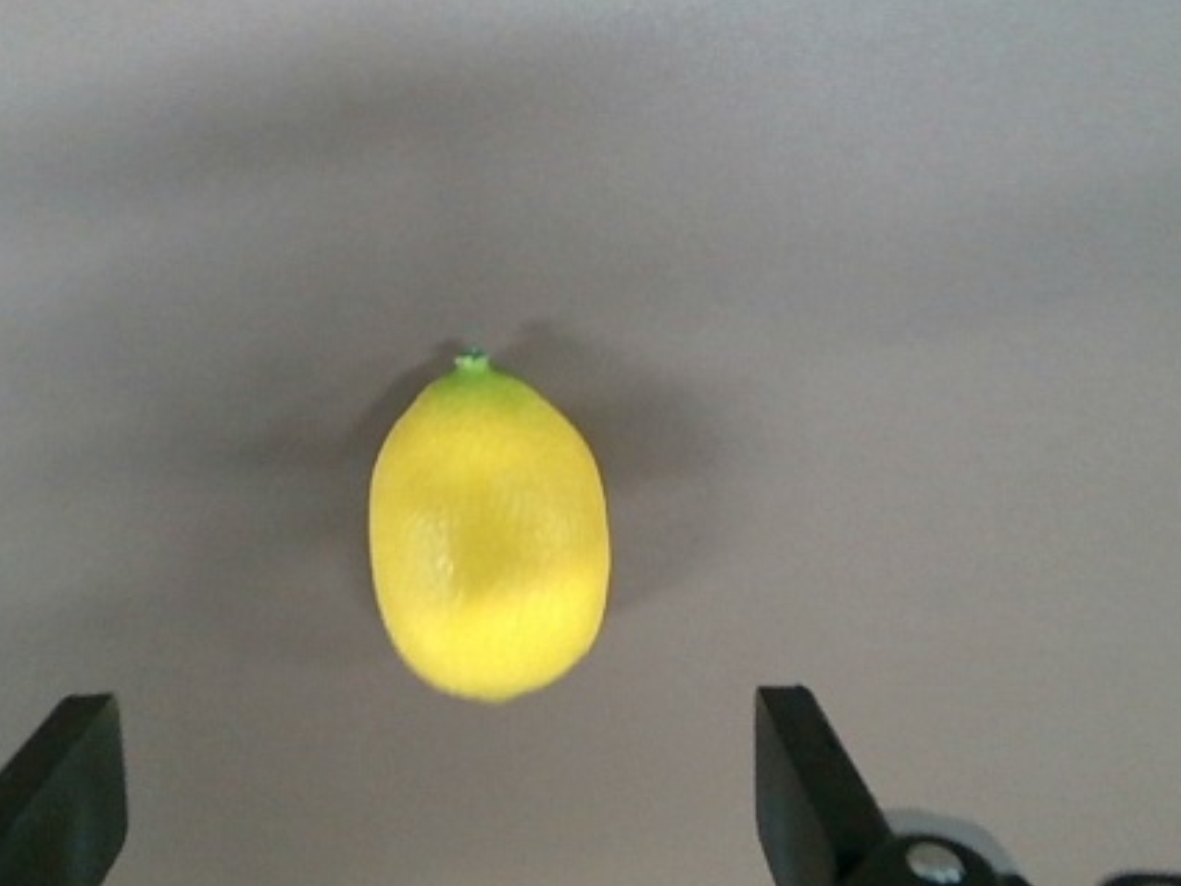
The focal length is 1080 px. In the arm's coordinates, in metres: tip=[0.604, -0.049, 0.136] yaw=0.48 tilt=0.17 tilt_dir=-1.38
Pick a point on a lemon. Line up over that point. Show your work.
Lemon: pixel (490, 542)
Going straight down, the gripper lands at: (477, 478)
Offset right in the image ≈ 0.002 m
Offset up in the image ≈ -0.013 m
Image right, in the arm's axes = (cos(yaw), sin(yaw)) = (cos(0.48), sin(0.48)) = (0.887, 0.462)
Image up, in the arm's axes = (-sin(yaw), cos(yaw)) = (-0.462, 0.887)
Move = offset right × image right + offset up × image up = 0.002 × (0.887, 0.462) + (-0.013) × (-0.462, 0.887) = (0.008, -0.011) m
Target = tip + move = (0.604, -0.049) + (0.008, -0.011) = (0.612, -0.060) m
Distance to move = √(0.008² + (-0.011)²) = 0.014 m
Already lined up (within 0.02 m)? 0.014 < 0.02, so yes
